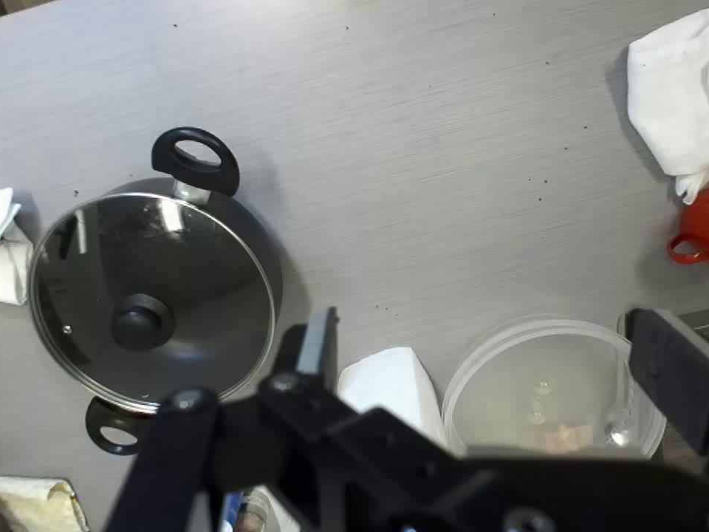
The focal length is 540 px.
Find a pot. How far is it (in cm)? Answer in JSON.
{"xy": [155, 272], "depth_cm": 51.9}
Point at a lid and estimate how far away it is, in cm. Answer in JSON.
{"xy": [546, 396], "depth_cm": 68.7}
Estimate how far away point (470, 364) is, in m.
0.629
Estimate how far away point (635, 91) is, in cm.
54.8
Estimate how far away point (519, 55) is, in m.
0.554
